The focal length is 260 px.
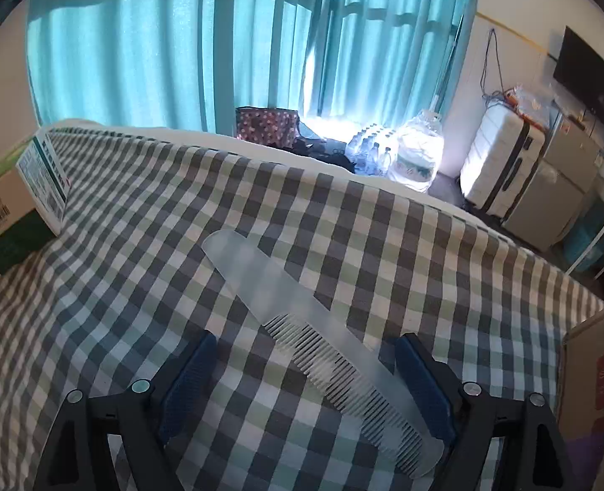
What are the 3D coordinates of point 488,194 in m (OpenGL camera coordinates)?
(0.976, 0.292, -1.101)

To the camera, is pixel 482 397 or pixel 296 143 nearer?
pixel 482 397

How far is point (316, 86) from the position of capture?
1.542 metres

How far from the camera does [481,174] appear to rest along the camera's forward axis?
42.10 inches

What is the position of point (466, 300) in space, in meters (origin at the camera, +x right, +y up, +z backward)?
(0.099, -0.032, -0.133)

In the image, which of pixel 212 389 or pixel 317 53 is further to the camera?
pixel 317 53

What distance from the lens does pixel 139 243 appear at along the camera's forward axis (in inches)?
6.22

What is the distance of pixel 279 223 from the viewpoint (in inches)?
6.41

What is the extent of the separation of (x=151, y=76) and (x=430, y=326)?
37.08 inches

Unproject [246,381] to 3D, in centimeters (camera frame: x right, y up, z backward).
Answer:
(-2.6, -6.4, -10.9)

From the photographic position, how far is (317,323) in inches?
4.98

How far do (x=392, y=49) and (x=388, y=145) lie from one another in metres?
0.731

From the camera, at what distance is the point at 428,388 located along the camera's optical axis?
0.076m

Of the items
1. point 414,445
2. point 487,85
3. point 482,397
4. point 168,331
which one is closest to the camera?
point 482,397

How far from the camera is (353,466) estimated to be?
0.082 m

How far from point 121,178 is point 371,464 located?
286mm

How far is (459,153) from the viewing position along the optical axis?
137.0cm

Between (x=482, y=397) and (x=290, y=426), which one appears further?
(x=290, y=426)

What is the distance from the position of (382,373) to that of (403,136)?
1.219m

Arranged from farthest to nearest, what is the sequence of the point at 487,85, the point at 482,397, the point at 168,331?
the point at 487,85
the point at 168,331
the point at 482,397

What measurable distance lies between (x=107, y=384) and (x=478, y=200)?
153.5 cm

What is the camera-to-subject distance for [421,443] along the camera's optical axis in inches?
3.36

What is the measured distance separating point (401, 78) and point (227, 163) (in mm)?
1643
